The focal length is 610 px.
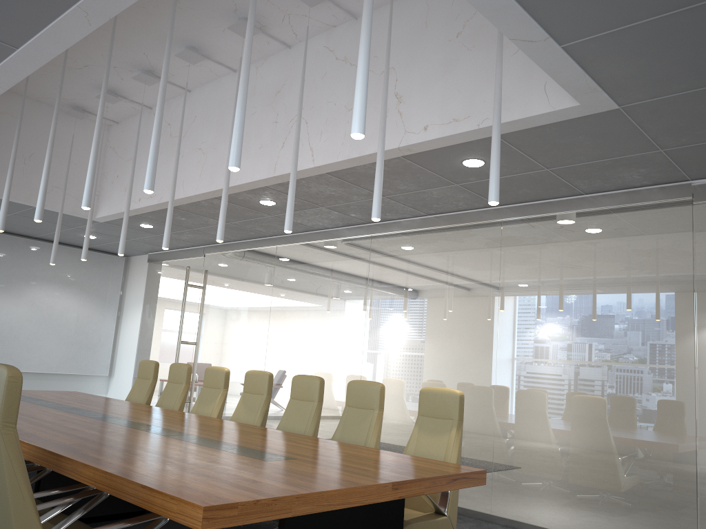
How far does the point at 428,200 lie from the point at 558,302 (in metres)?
1.85

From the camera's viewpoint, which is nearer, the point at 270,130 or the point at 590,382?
the point at 590,382

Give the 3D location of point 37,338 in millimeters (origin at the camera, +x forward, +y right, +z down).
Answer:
(11577, -5972, 1403)

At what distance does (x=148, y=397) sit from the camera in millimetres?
8193

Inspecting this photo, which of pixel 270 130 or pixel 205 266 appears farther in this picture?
pixel 205 266

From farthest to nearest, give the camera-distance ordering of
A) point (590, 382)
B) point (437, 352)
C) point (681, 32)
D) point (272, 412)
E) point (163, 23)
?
1. point (272, 412)
2. point (437, 352)
3. point (163, 23)
4. point (590, 382)
5. point (681, 32)

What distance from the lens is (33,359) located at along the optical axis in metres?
11.5

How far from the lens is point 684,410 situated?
551 cm

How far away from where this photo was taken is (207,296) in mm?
10869

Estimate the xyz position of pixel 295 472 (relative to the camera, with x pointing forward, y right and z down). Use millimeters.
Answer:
(3518, -331, 1196)

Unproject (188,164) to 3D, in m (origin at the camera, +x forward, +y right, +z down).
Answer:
(7.88, -2.12, -1.28)

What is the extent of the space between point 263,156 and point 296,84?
87 centimetres

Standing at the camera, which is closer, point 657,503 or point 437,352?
point 657,503

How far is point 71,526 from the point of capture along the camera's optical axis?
362 centimetres

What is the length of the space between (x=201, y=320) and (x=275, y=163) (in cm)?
504

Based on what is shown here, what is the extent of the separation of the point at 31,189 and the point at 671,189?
8.23m

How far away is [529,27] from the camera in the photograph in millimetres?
3469

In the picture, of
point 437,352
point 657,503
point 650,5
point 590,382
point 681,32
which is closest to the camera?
point 650,5

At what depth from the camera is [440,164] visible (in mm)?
5871

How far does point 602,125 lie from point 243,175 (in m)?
3.94

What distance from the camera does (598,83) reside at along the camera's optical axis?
4067 mm

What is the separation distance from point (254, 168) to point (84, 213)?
153 inches

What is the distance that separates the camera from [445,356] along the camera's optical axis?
7313 millimetres
